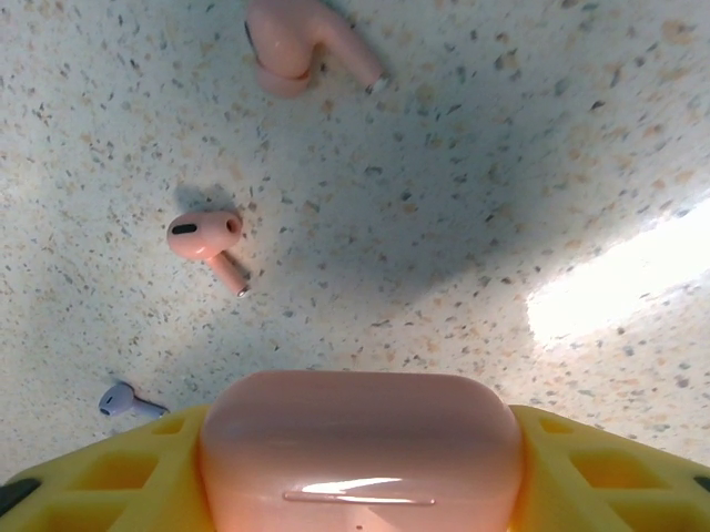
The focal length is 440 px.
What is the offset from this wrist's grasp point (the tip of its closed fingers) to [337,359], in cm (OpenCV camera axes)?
(-0.8, -0.3, 6.3)

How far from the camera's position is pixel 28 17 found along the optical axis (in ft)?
0.41

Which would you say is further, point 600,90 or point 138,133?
point 138,133

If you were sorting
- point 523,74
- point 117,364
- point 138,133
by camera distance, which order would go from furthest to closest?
point 117,364 → point 138,133 → point 523,74

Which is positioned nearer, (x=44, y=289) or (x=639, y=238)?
(x=639, y=238)

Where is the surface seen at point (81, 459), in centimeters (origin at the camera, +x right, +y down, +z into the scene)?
(-4.4, 3.1, 6.9)

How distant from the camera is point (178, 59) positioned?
0.12 meters

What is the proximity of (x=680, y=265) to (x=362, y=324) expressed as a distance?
87 millimetres

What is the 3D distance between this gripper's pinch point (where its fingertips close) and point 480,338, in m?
0.05

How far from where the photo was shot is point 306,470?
0.234 ft

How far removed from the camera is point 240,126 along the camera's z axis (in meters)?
0.12

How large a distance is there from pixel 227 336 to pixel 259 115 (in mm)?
91

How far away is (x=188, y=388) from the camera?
20.3cm

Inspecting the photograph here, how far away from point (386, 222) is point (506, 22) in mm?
54

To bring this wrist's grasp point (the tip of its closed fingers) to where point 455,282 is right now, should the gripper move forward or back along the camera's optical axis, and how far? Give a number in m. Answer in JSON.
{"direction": "forward", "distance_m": 0.029}

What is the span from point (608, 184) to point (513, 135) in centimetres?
2.3

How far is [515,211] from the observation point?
10.5cm

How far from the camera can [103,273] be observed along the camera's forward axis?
17.8 centimetres

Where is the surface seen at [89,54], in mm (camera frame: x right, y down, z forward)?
(-77, -62, 124)

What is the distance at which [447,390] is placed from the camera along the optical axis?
0.08 m

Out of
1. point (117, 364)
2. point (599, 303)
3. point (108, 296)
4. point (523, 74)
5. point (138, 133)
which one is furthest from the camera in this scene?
point (117, 364)

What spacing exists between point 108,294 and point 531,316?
168mm

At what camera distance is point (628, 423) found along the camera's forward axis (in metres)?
0.13

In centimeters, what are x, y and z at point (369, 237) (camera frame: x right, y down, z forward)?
(0.4, -0.9, 12.4)

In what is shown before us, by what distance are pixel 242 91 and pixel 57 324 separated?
174 mm

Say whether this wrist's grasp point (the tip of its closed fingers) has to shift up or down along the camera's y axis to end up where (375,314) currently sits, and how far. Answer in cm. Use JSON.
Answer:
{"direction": "up", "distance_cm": 2.1}

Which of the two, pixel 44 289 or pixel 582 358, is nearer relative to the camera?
pixel 582 358
